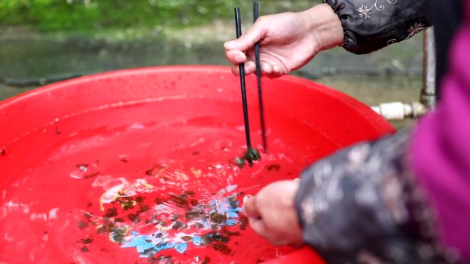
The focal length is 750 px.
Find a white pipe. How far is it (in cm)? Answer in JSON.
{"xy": [400, 110], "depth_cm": 159.2}
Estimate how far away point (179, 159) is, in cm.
140.0
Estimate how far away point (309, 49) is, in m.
1.309
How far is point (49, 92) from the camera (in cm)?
145.1
